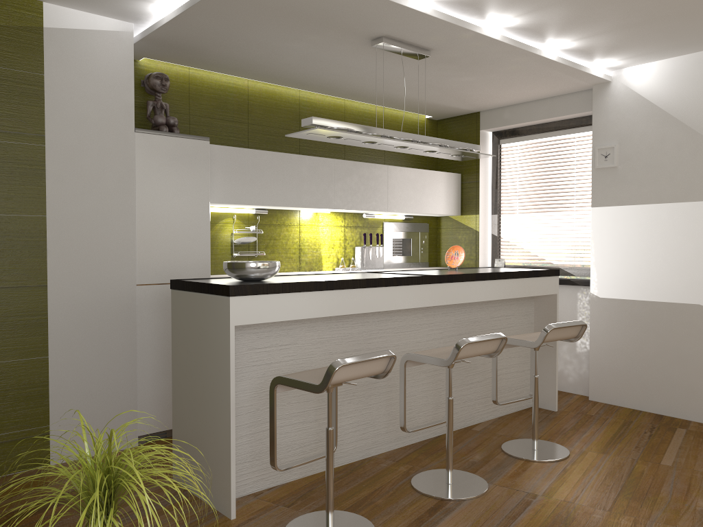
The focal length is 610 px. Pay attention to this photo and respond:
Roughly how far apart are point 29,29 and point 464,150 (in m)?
2.83

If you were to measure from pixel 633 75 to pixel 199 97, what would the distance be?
3.44 meters

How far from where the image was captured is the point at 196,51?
4.21m

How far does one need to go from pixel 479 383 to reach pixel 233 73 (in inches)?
119

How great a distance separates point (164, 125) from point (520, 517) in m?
3.30

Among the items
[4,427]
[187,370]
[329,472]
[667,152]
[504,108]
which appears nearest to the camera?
[329,472]

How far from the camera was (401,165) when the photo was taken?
6211 millimetres

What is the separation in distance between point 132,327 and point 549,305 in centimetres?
314

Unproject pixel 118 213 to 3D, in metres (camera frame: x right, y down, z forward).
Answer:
(-1.49, -0.32, 3.88)

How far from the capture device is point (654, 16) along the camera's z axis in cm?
379

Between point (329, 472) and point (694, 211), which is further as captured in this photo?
point (694, 211)

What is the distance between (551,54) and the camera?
4399mm

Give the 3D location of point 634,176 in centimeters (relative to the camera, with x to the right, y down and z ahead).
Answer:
(226, -70, 487)

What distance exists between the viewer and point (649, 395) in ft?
15.8

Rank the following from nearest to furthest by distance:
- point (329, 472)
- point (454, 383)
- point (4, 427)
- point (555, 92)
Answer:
1. point (329, 472)
2. point (4, 427)
3. point (454, 383)
4. point (555, 92)

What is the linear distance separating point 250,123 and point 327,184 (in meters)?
0.81

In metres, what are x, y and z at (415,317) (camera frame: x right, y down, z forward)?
(0.43, 0.36, 4.05)

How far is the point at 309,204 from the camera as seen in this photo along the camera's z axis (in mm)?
5043

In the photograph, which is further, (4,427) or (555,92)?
(555,92)

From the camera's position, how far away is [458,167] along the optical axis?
636cm

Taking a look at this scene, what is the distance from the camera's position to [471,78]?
491 cm

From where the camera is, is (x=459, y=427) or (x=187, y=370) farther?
(x=459, y=427)

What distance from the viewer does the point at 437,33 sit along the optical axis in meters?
3.85
